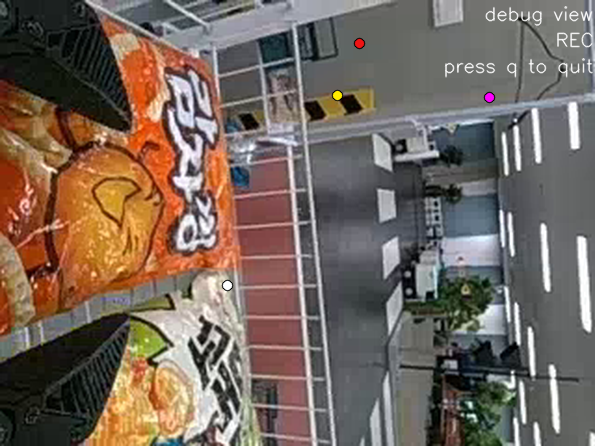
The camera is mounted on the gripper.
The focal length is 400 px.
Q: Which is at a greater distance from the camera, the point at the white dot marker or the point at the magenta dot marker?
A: The more distant is the point at the magenta dot marker.
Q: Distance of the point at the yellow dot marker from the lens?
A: I'd say 2.04 m.
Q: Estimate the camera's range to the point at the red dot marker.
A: Maybe 1.97 m.
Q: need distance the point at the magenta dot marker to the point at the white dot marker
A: About 1.93 m.
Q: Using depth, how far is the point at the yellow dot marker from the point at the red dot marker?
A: Best guess: 0.26 m.
